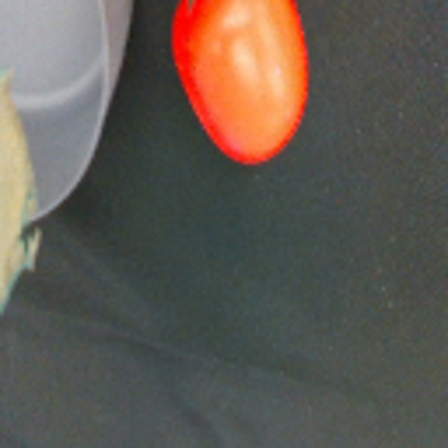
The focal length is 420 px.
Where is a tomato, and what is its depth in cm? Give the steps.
Pixel: (243, 64)
Opposite edges: (183, 82), (306, 82)
Size in pixels = 306 − 183 = 123 px
Real size ≈ 4.8 cm
Distance from the camera = focal length × real size ÷ size in pixels = 420 × 4.8 ÷ 123 = 16.4 cm
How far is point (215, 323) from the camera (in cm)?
28.1
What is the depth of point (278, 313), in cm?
28.0
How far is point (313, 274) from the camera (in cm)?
26.6
